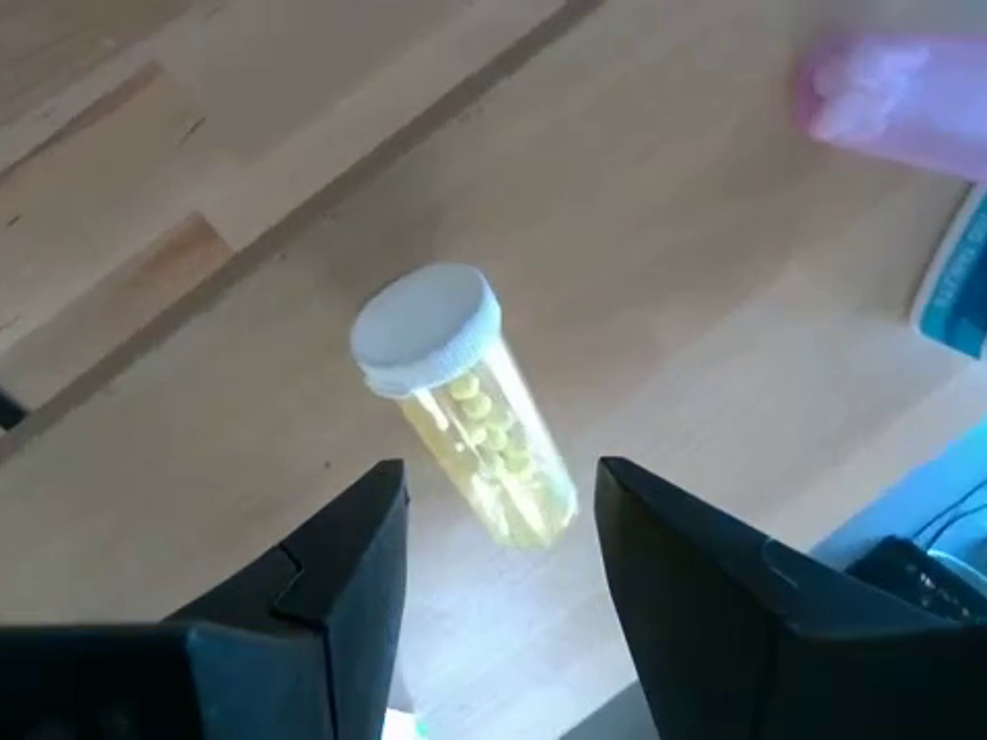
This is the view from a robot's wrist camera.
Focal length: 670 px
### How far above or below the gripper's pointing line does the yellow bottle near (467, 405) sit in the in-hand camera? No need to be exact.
up by 1 centimetre

